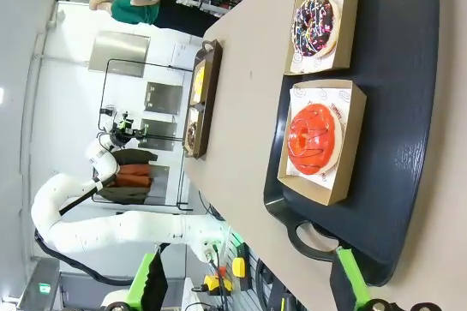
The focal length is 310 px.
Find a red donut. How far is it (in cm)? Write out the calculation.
Location: (313, 138)
Opposite edges: (311, 104), (311, 174)
Apparent size = 174 - 104 = 70 px
Actual size ~ 9.3 cm
Depth = focal length * actual size / apparent size = 310 * 9.3 / 70 = 41.2 cm
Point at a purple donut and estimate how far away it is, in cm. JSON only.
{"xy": [316, 24], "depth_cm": 37.8}
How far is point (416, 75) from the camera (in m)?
0.27
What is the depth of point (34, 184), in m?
3.79
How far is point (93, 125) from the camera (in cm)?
394.8
